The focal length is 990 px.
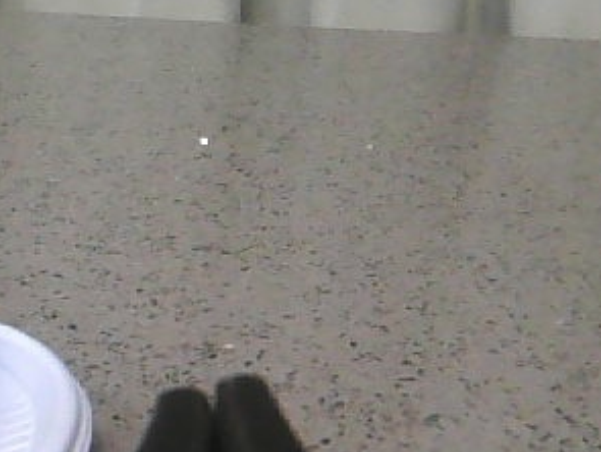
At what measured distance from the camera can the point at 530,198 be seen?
0.404 m

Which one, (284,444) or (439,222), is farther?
(439,222)

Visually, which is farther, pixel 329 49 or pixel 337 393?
pixel 329 49

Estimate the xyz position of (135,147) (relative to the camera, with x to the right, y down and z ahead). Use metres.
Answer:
(-0.071, -0.034, 0.424)

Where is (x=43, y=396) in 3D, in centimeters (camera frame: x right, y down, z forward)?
(-5.8, 3.9, 22.5)

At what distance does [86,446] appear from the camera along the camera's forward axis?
211mm

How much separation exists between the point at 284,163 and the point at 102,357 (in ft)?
0.522

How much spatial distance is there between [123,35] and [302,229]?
263 mm

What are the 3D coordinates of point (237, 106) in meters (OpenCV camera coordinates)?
(-0.031, -0.058, 0.481)

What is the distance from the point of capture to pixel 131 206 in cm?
37.2

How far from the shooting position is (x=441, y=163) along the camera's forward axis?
0.431 m

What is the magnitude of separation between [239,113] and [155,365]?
0.701 feet

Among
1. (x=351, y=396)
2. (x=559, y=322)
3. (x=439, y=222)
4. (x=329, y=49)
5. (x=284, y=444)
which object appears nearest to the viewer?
(x=284, y=444)

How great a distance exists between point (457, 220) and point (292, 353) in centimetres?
11.6

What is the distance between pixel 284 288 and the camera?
32.5 centimetres

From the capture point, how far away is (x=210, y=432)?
10.0cm

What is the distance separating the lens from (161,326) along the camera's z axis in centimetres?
29.8

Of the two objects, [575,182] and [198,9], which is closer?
[575,182]

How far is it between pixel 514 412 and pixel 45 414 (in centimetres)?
12.6

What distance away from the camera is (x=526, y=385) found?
286mm

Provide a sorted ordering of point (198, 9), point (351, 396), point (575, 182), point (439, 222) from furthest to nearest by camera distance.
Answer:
point (198, 9)
point (575, 182)
point (439, 222)
point (351, 396)

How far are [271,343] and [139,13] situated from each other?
38.1cm

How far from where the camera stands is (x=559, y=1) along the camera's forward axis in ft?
2.066
